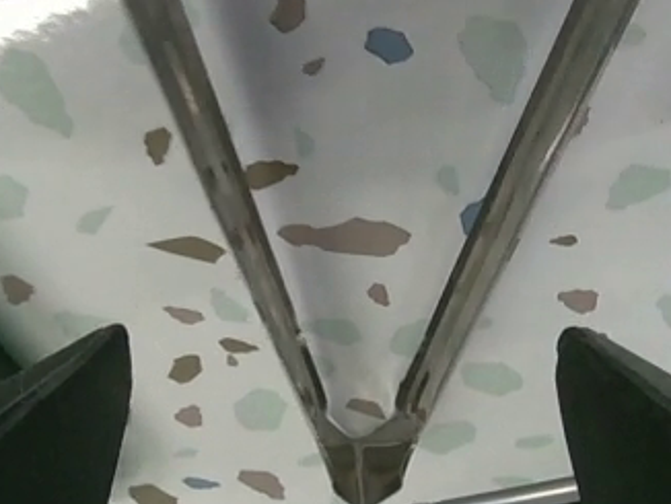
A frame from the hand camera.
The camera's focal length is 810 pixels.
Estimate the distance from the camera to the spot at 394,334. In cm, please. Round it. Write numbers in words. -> twenty-two centimetres
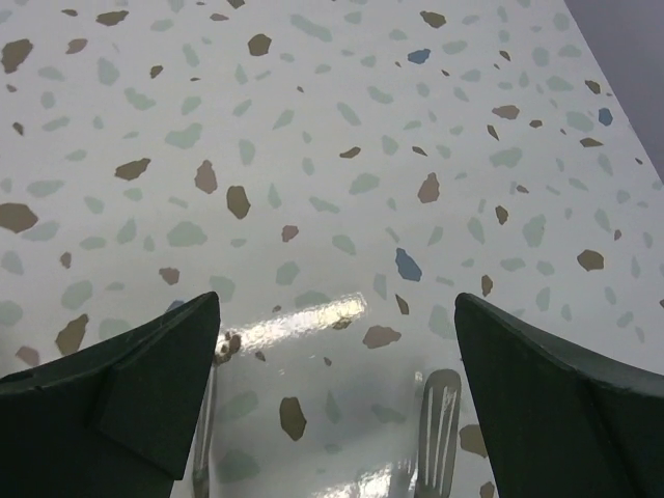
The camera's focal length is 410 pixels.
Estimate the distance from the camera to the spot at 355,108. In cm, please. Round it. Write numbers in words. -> twenty-six centimetres
